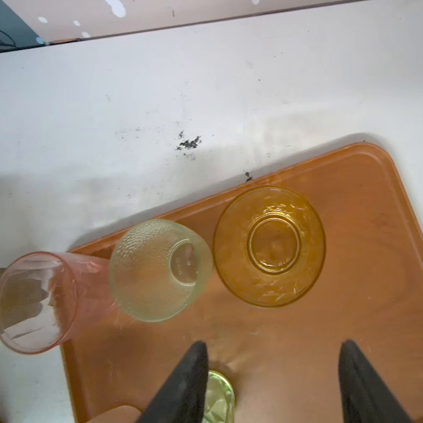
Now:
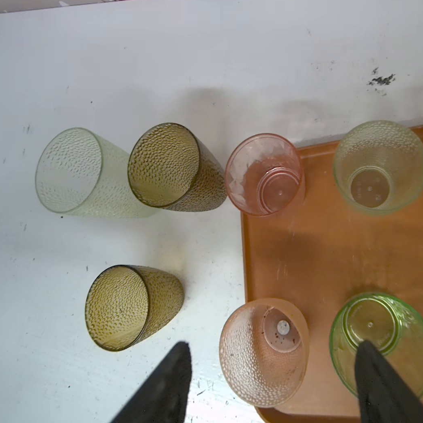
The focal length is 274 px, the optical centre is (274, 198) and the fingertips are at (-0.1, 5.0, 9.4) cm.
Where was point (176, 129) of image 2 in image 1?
out of view
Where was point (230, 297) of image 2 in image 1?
[63, 416]
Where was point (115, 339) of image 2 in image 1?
out of view
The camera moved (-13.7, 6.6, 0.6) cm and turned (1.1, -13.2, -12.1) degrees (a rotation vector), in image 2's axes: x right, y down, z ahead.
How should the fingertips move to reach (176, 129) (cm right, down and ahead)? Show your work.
In image 1: out of view, so can't triangulate
Depth ≈ 26.6 cm
Right of the camera ≈ -9.5 cm
Down from the camera ≈ -6.3 cm
Offset = (right, down, depth) − fingertips = (-9.5, -6.3, 26.6) − (-0.1, 5.0, 9.4) = (-9.4, -11.3, 17.2) cm
Between the fingers? no
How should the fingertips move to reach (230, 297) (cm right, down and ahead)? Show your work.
In image 1: (63, 416)
Lens distortion: small
With the camera's turn undone = (63, 416) rotated by (-1.1, 13.2, 12.1) degrees = (114, 355)
Parallax in x = 114 − 230 = -116 px
Pixels from centre = 114 − 274 = -160 px
Depth = (focal length × move right − pixels from centre × move ahead) / parallax = (274 × (-13.7) − (-160) × 0.6) / (-116) = (-3753.8 − (-96)) / (-116) = -3657.8 / (-116) = 31.5 cm
Right of the camera ≈ -5.0 cm
Down from the camera ≈ 10.7 cm
Offset = (right, down, depth) − fingertips = (-5.0, 10.7, 31.5) − (-0.1, 5.0, 9.4) = (-4.9, 5.7, 22.1) cm
Between the fingers? no
